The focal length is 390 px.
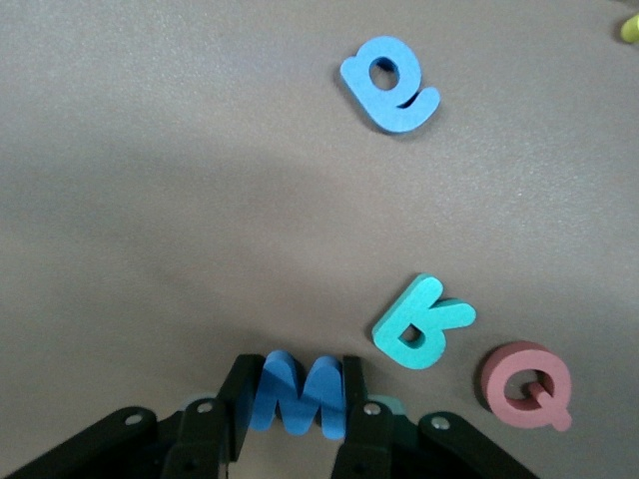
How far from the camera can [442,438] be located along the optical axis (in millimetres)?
102

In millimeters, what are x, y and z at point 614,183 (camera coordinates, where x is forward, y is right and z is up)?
(141, 107, 22)

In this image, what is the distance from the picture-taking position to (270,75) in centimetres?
13.8

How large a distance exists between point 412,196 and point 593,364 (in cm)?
9.8

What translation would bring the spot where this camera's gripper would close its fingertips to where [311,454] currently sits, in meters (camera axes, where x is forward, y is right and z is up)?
(-0.004, 0.005, -0.025)

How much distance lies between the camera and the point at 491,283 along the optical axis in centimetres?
14.7

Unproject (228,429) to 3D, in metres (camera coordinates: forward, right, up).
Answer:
(0.119, -0.029, -0.058)

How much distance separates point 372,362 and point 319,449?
0.144 ft

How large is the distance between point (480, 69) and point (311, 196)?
0.247ft

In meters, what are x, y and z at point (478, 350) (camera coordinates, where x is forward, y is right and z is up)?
(0.151, 0.061, -0.042)

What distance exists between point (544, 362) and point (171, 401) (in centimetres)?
14.8

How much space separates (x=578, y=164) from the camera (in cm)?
14.0

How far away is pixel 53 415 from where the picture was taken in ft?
0.53

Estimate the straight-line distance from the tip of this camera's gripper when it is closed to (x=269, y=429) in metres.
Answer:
0.02

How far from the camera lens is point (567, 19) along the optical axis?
133 millimetres

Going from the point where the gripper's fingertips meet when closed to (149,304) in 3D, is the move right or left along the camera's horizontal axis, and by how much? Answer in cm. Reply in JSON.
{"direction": "left", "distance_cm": 5.8}

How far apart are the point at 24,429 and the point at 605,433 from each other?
240 mm

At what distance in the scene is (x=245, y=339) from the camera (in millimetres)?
153

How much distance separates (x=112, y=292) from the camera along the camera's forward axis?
0.499 ft

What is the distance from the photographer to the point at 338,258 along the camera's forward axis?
0.15m

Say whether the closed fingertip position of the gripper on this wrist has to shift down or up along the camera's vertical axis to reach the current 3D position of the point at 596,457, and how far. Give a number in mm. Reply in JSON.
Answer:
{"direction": "down", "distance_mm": 25}

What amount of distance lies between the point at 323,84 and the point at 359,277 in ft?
0.24
